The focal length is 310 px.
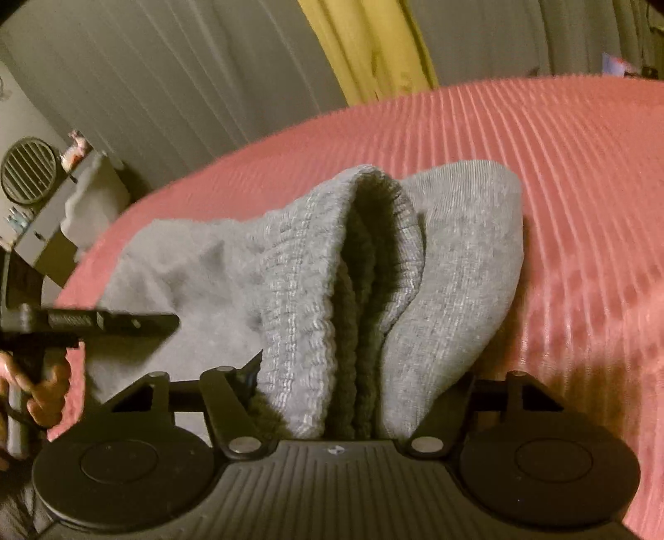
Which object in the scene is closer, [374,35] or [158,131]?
[374,35]

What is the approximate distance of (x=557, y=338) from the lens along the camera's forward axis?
0.467ft

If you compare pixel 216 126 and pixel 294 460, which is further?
pixel 216 126

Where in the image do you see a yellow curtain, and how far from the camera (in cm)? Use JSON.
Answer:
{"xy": [374, 50], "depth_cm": 78.1}

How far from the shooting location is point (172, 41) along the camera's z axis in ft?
2.492

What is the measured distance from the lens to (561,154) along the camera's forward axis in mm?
213

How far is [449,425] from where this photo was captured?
0.063 m

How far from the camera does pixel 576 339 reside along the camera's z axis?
0.136 meters

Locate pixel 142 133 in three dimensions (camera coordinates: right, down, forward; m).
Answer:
(-0.814, -0.626, 1.064)

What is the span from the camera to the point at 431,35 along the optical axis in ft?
2.246

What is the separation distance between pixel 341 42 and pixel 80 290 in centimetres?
97.5

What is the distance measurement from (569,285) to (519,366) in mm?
65

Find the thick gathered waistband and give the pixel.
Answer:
(299, 291)

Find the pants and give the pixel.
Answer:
(469, 249)

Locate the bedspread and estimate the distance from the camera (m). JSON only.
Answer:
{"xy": [560, 187], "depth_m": 0.196}

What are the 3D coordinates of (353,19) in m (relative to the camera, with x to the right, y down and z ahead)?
(0.065, -0.773, 0.695)

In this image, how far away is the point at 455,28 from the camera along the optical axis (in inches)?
25.35

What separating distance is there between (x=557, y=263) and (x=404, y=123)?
0.859 feet

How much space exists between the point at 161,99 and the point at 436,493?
1.358 m

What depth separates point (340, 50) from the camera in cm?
79.2

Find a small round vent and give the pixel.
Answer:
[29,170]

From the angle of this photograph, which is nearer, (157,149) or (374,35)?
(374,35)
